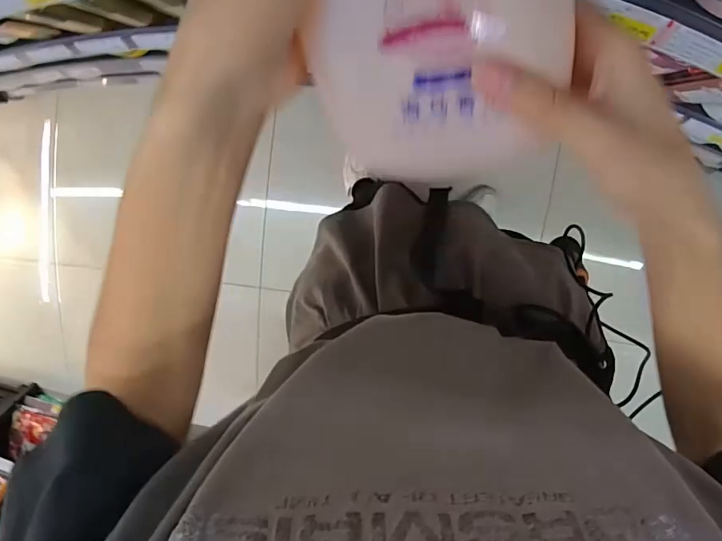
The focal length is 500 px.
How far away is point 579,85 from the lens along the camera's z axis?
0.649ft

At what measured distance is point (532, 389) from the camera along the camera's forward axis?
0.278 metres

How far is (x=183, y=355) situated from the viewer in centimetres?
27.7

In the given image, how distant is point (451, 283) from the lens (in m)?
0.388

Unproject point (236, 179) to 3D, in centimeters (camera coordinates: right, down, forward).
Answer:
(-6.1, -4.6, 23.7)

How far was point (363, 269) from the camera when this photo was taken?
0.437m

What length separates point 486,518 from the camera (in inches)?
7.53

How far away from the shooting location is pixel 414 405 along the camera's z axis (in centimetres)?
26.0

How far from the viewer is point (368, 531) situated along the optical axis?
0.185 metres

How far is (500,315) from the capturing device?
37.6 cm
